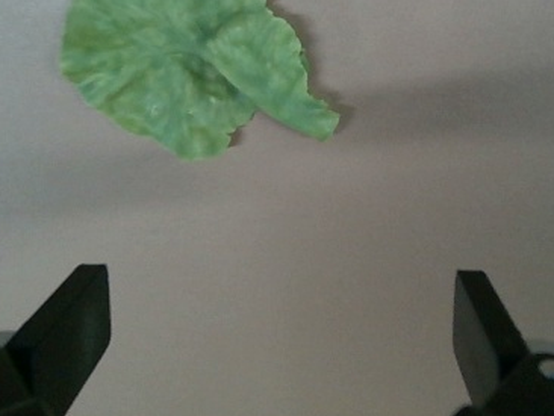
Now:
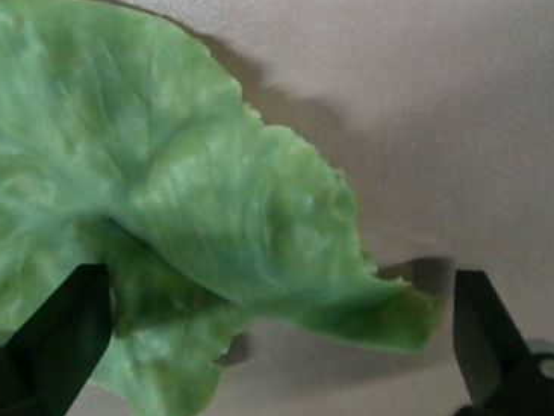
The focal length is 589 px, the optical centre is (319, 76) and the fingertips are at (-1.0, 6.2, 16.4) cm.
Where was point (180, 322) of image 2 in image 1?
[214, 111]
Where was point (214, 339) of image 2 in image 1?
[229, 123]
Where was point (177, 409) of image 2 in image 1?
[207, 151]
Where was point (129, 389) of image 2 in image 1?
[183, 140]
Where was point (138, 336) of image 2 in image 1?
[193, 115]
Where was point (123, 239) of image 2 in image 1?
[194, 66]
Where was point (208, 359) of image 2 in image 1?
[224, 131]
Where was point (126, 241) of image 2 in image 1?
[196, 67]
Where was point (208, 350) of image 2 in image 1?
[225, 127]
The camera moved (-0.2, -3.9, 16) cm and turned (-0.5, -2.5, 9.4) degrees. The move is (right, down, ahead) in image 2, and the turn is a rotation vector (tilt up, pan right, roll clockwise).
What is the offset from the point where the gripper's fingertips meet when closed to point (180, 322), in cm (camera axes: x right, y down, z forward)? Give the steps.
Match in image 1: (214, 111)
Lens distortion: small
Corrected for the turn = (214, 111) rotated by (0.5, 2.5, -9.4) degrees = (247, 120)
Parallax in y = 120 - 322 = -202 px
Pixels from centre = 120 - 76 = 44 px
Depth = (focal length · move down - pixels from centre · move ahead) / parallax = (589 · (-3.9) - 44 · 16) / (-202) = (-2297.1 - 704) / (-202) = -3001.1 / (-202) = 14.9 cm
Right of the camera = (x - centre x) · depth / focal length = (180 - 319) · 14.9 / 589 = -3.5 cm
Down from the camera = (y - centre y) · depth / focal length = (322 - 76) · 14.9 / 589 = 6.2 cm
From the fingertips = (right, down, depth) - fingertips = (-3.5, 6.2, 14.9) - (-1.0, 6.2, 16.4) = (-2.5, 0.0, -1.5) cm
Is that point where the fingertips would close? maybe
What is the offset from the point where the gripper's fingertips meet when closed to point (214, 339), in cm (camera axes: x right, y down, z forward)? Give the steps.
Match in image 1: (229, 123)
Lens distortion: small
Corrected for the turn = (229, 123) rotated by (0.5, 2.5, -9.4) degrees = (263, 129)
Parallax in y = 129 - 339 = -210 px
Pixels from centre = 129 - 76 = 53 px
Depth = (focal length · move down - pixels from centre · move ahead) / parallax = (589 · (-3.9) - 53 · 16) / (-210) = (-2297.1 - 848) / (-210) = -3145.1 / (-210) = 15.0 cm
Right of the camera = (x - centre x) · depth / focal length = (214 - 319) · 15.0 / 589 = -2.7 cm
Down from the camera = (y - centre y) · depth / focal length = (339 - 76) · 15.0 / 589 = 6.7 cm
From the fingertips = (right, down, depth) - fingertips = (-2.7, 6.7, 15.0) - (-1.0, 6.2, 16.4) = (-1.7, 0.5, -1.4) cm
Is that point where the fingertips would close? yes
